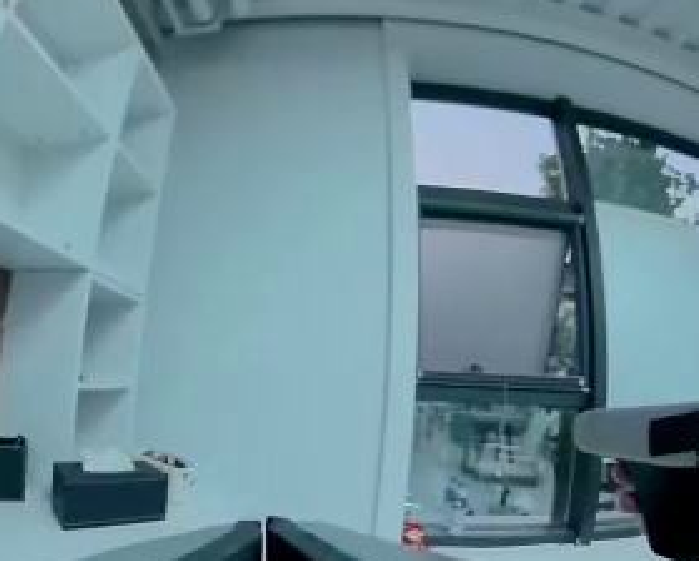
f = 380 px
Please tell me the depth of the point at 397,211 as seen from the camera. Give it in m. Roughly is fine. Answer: 1.4 m
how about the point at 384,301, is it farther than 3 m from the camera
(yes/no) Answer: no
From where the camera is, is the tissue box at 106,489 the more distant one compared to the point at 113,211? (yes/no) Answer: no
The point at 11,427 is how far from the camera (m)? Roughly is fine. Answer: 0.6 m
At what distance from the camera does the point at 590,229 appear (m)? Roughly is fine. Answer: 1.8 m
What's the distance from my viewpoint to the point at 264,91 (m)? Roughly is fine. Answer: 1.5 m
